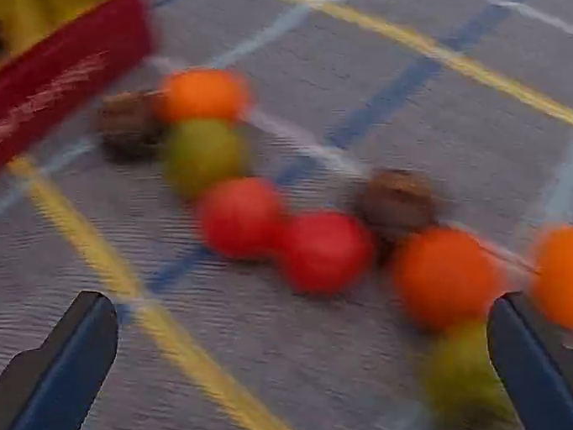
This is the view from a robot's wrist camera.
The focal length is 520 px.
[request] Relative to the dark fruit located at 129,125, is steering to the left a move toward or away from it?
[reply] toward
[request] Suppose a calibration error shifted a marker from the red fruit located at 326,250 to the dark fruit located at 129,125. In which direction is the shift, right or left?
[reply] left
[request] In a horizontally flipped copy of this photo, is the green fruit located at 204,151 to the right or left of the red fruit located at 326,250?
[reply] right
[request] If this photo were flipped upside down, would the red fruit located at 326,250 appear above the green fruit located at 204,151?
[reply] yes
